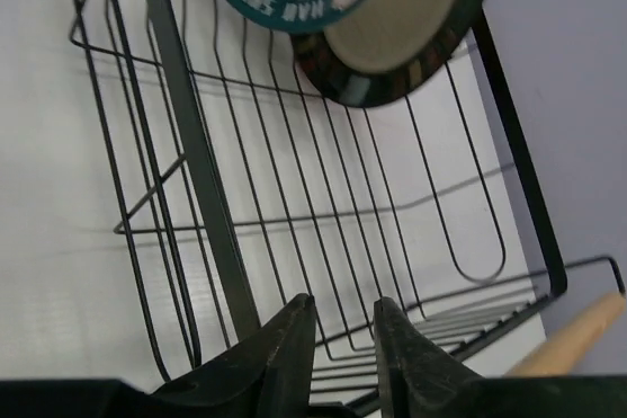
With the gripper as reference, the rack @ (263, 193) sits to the left.
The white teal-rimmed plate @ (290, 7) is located 24.7 cm from the end effector's fingertips.
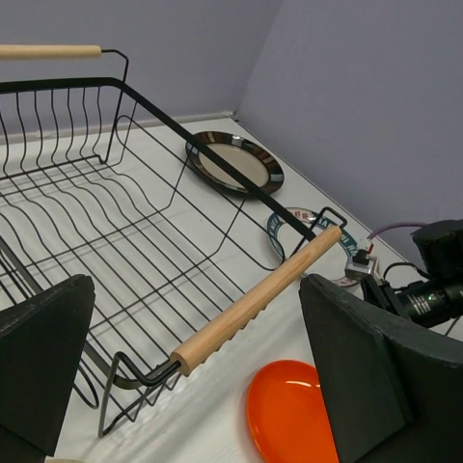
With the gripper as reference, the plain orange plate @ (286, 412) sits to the right.
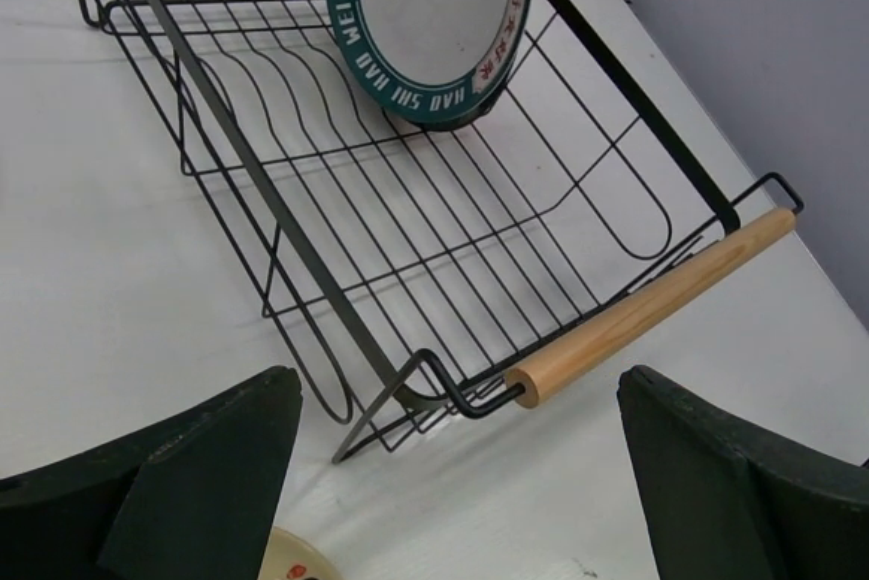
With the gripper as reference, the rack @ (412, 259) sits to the left.
